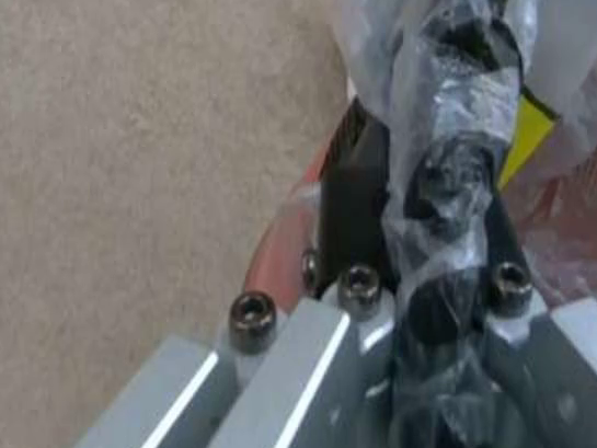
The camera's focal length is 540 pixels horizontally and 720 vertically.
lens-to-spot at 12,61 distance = 45 centimeters.
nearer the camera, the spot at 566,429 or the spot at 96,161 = The spot at 566,429.
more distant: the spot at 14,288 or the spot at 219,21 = The spot at 219,21.
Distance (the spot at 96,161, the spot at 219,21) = 14 centimeters.
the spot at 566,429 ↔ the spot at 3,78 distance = 47 centimeters.
